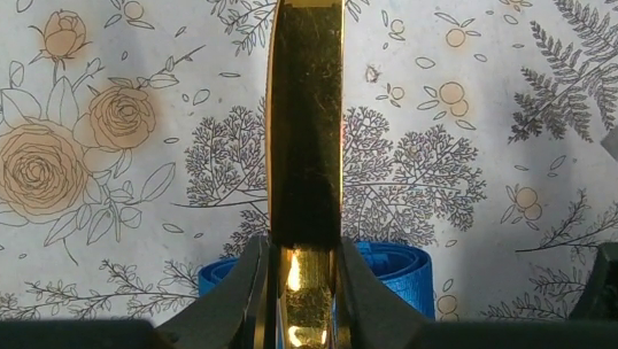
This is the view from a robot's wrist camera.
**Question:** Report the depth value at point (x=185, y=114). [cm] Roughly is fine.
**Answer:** 21 centimetres

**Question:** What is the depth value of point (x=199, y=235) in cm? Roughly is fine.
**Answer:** 21 centimetres

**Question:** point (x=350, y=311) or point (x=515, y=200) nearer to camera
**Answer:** point (x=350, y=311)

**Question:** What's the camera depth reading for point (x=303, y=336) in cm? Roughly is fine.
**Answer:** 13 centimetres

